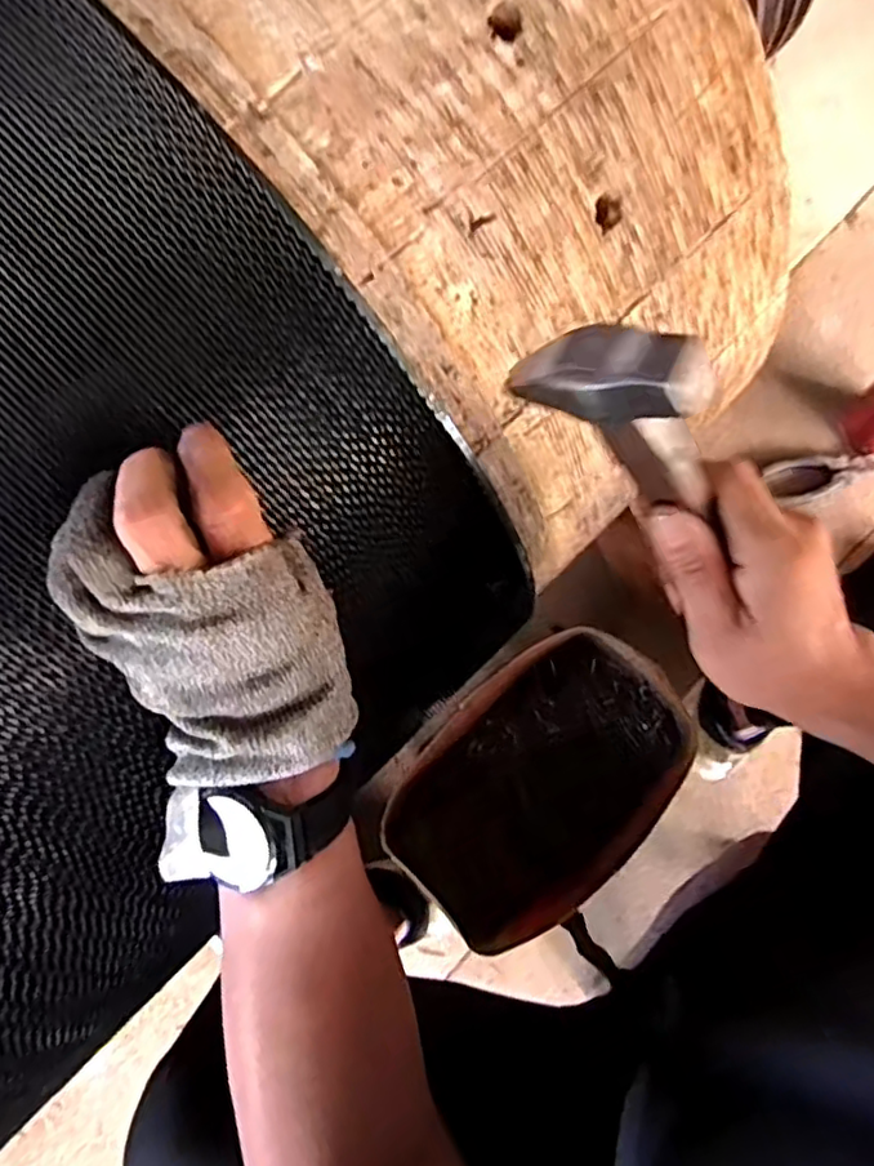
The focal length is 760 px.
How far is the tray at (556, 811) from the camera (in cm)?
50.9
